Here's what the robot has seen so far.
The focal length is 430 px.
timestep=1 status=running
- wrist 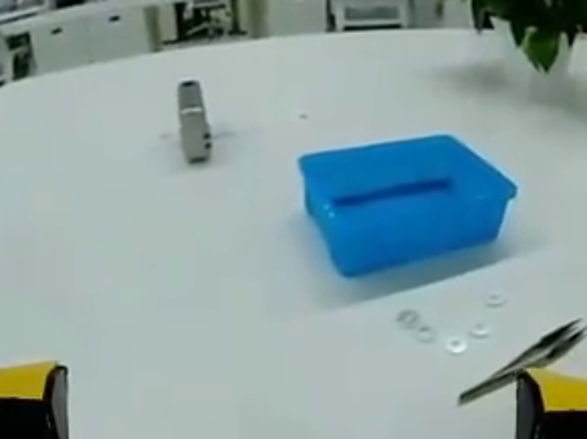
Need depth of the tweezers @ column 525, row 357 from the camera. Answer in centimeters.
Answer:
From the lens, the tweezers @ column 525, row 357 are about 25.5 cm away.
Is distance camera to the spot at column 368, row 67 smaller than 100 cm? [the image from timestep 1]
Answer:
yep
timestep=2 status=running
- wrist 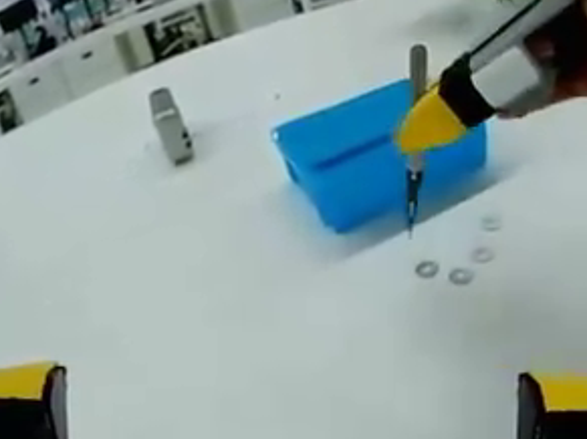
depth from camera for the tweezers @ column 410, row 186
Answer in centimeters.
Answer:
The scene depth at the tweezers @ column 410, row 186 is 25.6 cm.
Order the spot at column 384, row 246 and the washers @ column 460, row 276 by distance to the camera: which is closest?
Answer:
Of the spot at column 384, row 246 and the washers @ column 460, row 276, the one in front from the camera's view is the washers @ column 460, row 276.
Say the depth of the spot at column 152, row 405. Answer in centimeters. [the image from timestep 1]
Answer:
The estimated depth of the spot at column 152, row 405 from the camera is 24.3 cm.
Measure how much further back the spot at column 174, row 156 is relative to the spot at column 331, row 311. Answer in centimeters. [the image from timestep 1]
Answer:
Subtracting the depth of the spot at column 331, row 311 from that of the spot at column 174, row 156 gives 20.8 cm.
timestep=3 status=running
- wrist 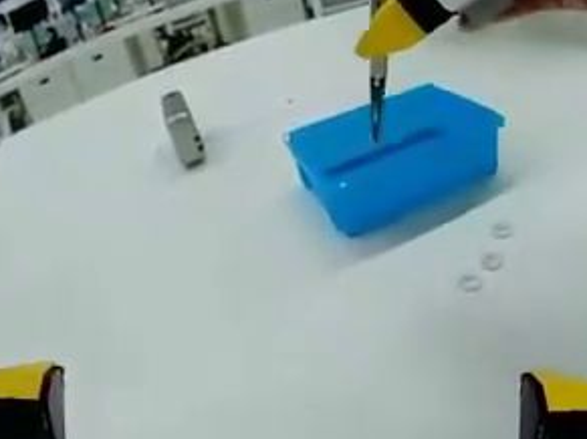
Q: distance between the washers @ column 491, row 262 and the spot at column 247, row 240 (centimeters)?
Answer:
The actual distance between the washers @ column 491, row 262 and the spot at column 247, row 240 is close to 19.9 cm.
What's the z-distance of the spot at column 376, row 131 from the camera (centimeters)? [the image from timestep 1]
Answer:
The scene depth at the spot at column 376, row 131 is 55.0 cm.
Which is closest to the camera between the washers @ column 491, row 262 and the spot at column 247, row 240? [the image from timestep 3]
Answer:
The washers @ column 491, row 262 and the spot at column 247, row 240 differ in depth, and the closer of them is the washers @ column 491, row 262.
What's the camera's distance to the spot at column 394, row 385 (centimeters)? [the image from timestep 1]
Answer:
Measured from the camera, the spot at column 394, row 385 is 25.2 cm away.
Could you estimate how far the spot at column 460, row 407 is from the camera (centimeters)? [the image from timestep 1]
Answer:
The scene depth at the spot at column 460, row 407 is 23.2 cm.
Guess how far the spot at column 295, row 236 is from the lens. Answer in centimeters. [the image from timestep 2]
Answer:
Looking through the camera, the spot at column 295, row 236 is about 34.5 cm away.
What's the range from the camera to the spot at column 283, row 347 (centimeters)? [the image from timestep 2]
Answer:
The distance between the camera and the spot at column 283, row 347 comes out to 26.1 cm.
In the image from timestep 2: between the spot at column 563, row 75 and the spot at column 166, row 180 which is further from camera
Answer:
Between the spot at column 166, row 180 and the spot at column 563, row 75, the one that lies farther from the camera is the spot at column 166, row 180.
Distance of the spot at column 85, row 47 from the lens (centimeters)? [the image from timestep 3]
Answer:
The image puts the spot at column 85, row 47 at a depth of 228.6 cm.
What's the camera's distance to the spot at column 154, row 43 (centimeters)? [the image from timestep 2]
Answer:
By my estimate, the spot at column 154, row 43 is 442.7 cm from the camera.
